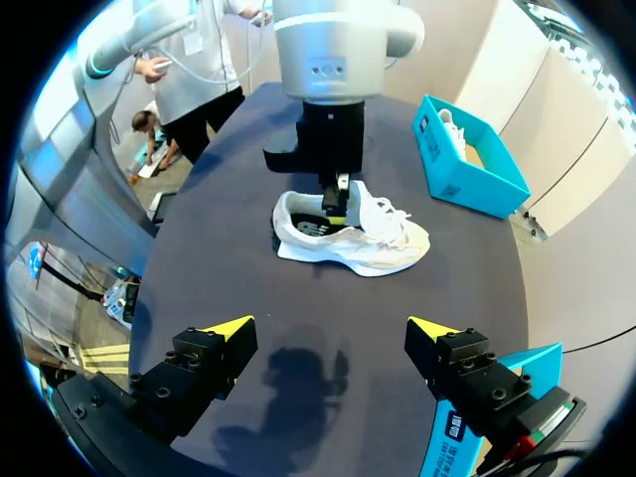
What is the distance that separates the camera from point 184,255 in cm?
35.4

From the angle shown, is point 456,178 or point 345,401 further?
point 456,178

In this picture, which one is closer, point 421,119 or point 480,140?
point 421,119

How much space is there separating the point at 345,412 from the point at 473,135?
954 millimetres

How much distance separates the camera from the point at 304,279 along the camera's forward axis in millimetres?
366

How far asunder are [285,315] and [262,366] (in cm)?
9.9

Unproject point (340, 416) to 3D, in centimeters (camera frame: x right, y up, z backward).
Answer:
(1.5, -29.1, -26.5)

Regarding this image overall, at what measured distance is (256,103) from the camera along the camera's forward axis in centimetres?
61.5

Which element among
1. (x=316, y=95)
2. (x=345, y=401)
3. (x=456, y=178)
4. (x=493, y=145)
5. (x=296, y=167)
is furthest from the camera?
(x=493, y=145)

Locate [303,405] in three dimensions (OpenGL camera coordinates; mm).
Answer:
(-47, -267, -269)

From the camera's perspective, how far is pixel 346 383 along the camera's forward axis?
295 mm

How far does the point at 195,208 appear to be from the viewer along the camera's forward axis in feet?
1.322

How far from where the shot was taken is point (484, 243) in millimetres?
448

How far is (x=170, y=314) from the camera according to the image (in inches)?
11.80

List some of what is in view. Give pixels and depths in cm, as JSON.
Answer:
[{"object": "shoe", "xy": [368, 238], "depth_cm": 31.5}]

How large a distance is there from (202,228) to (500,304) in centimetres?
71.8

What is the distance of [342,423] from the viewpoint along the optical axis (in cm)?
25.9

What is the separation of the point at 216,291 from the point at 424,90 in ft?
6.668
